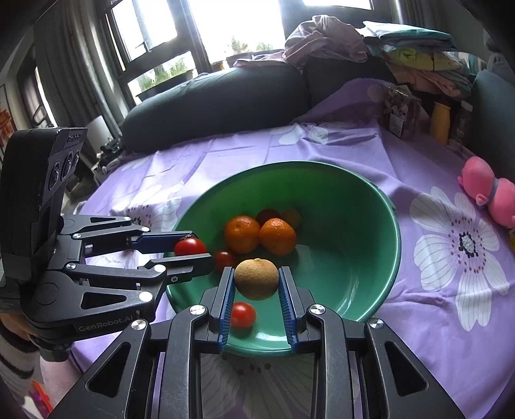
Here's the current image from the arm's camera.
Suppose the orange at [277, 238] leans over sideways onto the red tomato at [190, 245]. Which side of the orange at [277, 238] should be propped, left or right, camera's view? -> left
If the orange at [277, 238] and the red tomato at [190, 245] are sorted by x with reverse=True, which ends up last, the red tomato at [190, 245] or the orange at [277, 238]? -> the red tomato
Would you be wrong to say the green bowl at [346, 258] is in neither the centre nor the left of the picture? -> no
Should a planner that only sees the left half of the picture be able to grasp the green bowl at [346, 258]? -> no
